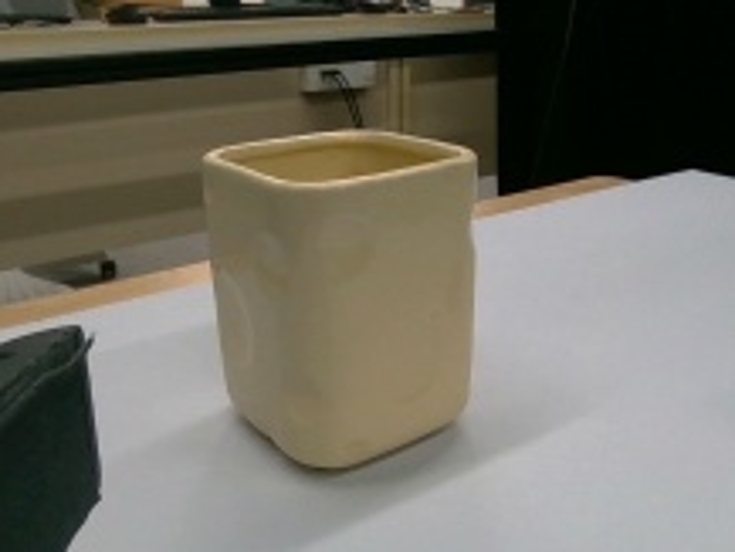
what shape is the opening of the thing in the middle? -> a square with rounded corners
In three-dimensional space, how far apart are the spot at (x=96, y=93) and the spot at (x=279, y=255)? -> 129 centimeters
How far do you reckon the spot at (x=120, y=428) is from the cup at pixel (x=343, y=299)? -> 13 centimeters
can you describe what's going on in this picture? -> a cream ceramic cup sits on a white surface, with part of a dark object at the left edge. behind it there's another table or shelf with some things on top, and a small box with cables below it.
Which of the two, the cup at pixel (x=343, y=299) or the spot at (x=96, y=93), is further from the camera? -> the spot at (x=96, y=93)
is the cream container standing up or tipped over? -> standing upright
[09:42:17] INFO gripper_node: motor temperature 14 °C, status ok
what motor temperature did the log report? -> 14 °C
Between the spot at (x=32, y=492) and the spot at (x=601, y=320), what's closest to the camera? -> the spot at (x=32, y=492)
